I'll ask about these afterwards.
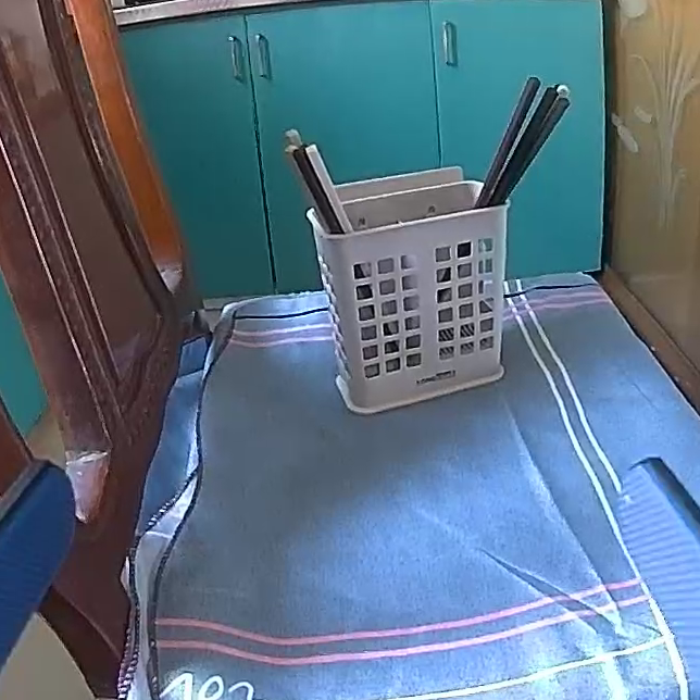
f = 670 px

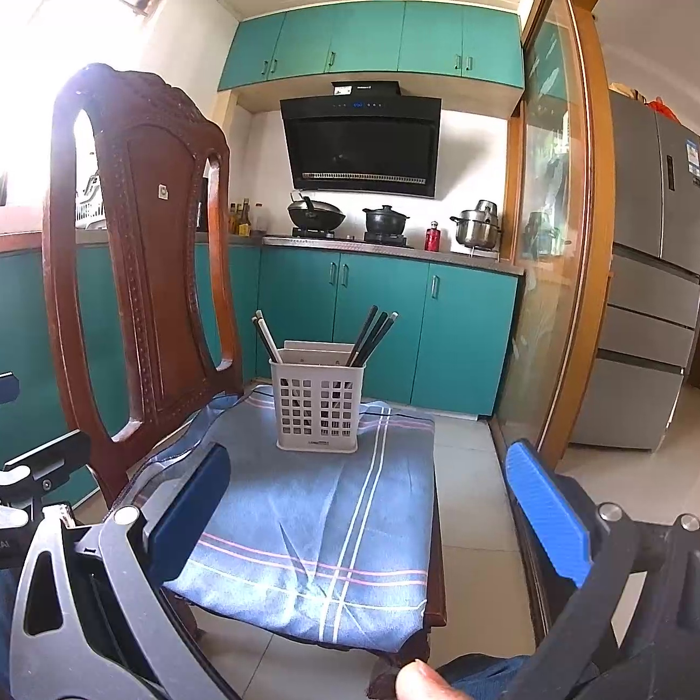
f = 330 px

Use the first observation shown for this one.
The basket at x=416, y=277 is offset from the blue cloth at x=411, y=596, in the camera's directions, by 0.6 inches right, 7.1 inches up and 5.7 inches forward.
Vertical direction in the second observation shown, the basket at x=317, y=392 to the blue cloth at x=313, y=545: down.
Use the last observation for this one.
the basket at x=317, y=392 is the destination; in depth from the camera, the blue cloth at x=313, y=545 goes farther
